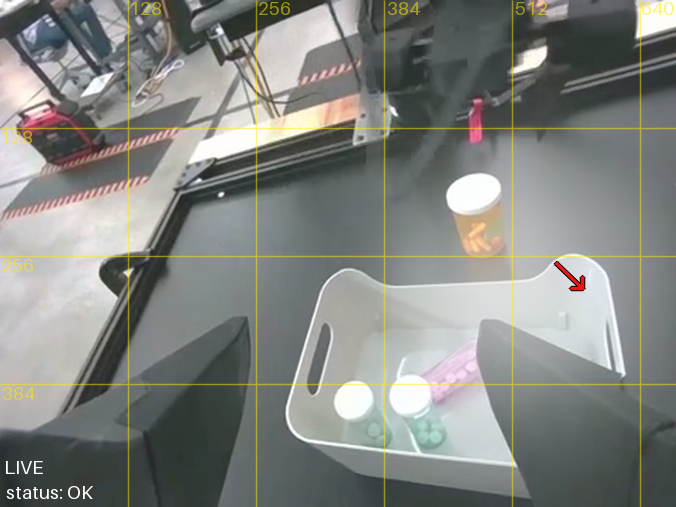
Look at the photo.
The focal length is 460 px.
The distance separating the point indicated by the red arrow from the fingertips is 24.7 cm.
